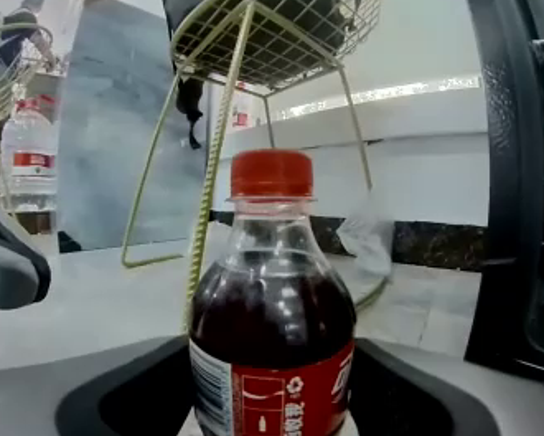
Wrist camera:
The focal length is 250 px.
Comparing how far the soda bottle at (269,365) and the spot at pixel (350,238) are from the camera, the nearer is the soda bottle at (269,365).
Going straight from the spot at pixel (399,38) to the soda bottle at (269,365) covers 100.4 centimeters.
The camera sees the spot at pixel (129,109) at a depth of 68.1 centimeters.
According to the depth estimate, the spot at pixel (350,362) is 7.2 centimeters from the camera.
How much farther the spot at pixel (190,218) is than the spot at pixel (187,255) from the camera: 27.1 centimeters.
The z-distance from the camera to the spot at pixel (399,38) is 69.2 centimeters.
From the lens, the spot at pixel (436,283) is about 39.9 centimeters away.
